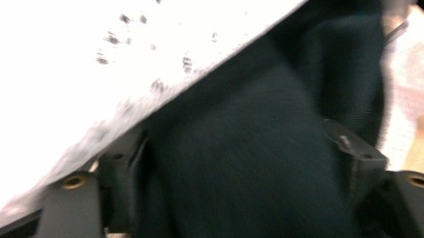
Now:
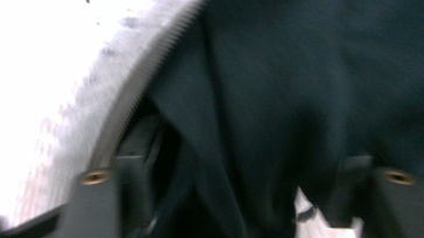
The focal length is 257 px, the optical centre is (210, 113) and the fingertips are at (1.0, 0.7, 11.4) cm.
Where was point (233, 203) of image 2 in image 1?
[199, 220]
